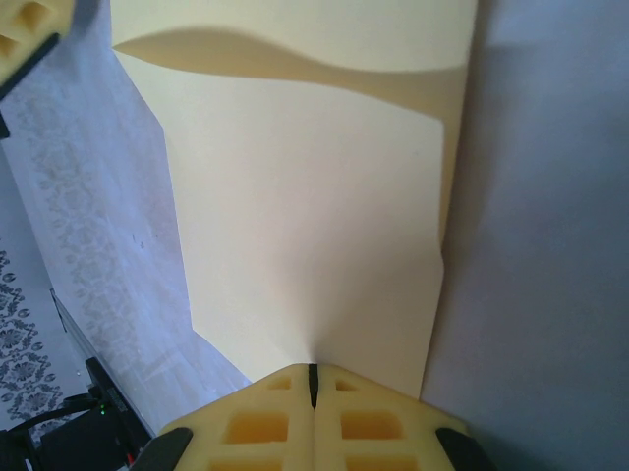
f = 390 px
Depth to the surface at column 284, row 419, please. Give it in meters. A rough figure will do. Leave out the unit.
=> 0.07
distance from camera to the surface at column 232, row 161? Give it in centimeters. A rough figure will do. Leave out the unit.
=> 9
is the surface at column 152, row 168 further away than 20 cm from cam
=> No.
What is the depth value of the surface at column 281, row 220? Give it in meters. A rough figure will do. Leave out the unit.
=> 0.09
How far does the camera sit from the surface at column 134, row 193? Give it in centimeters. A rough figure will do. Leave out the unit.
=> 16
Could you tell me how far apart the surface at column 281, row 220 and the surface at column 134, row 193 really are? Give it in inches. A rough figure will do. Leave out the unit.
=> 4
